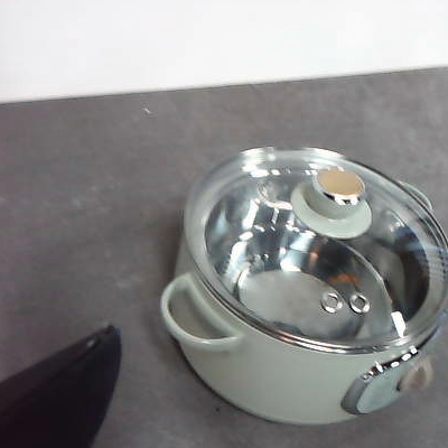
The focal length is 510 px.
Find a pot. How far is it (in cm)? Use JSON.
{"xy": [262, 372], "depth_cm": 38.5}
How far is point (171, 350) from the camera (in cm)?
48.6
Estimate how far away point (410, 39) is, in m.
1.02
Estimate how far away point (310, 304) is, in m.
0.54
